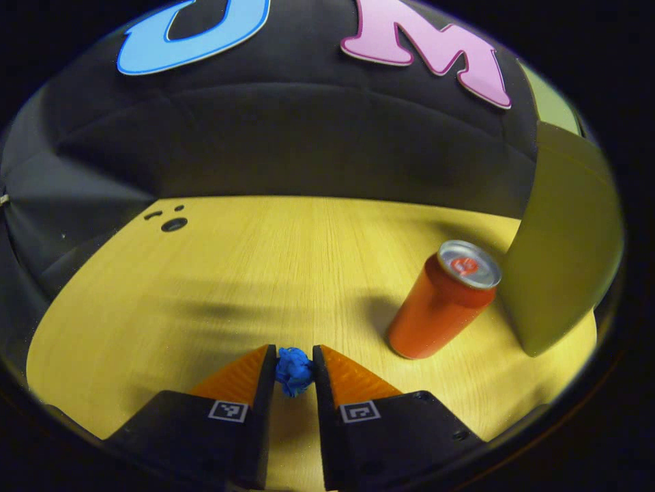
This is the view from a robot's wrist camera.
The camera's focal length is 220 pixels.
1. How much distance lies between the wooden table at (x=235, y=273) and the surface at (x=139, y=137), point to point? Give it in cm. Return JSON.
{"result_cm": 35.1}
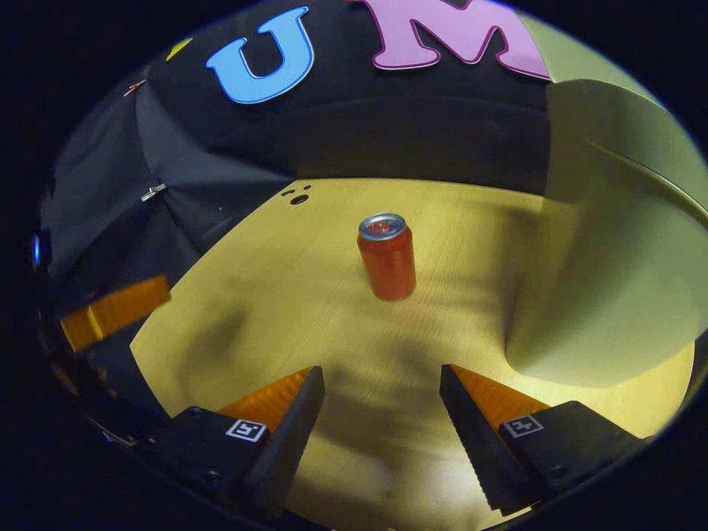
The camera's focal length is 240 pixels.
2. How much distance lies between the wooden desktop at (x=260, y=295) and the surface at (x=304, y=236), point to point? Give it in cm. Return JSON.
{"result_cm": 17.4}
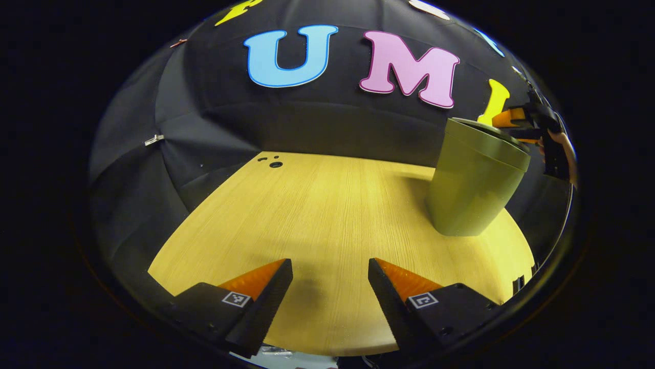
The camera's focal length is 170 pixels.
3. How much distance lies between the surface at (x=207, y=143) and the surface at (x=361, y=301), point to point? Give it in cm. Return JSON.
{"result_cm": 83.2}
